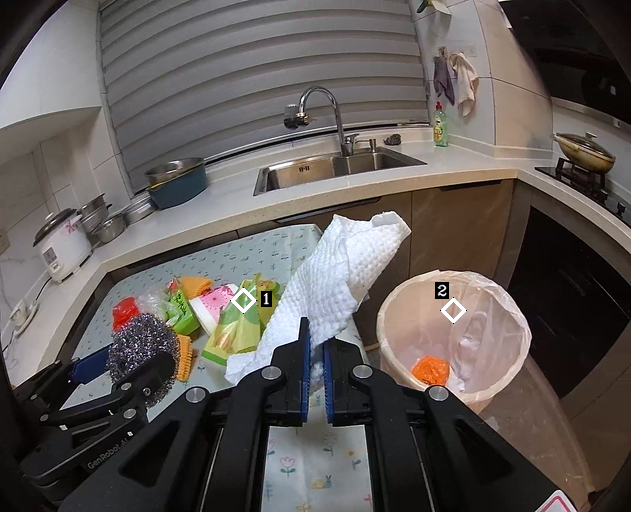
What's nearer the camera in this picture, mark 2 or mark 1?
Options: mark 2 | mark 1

mark 1

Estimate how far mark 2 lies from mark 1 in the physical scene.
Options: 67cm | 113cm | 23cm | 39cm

39cm

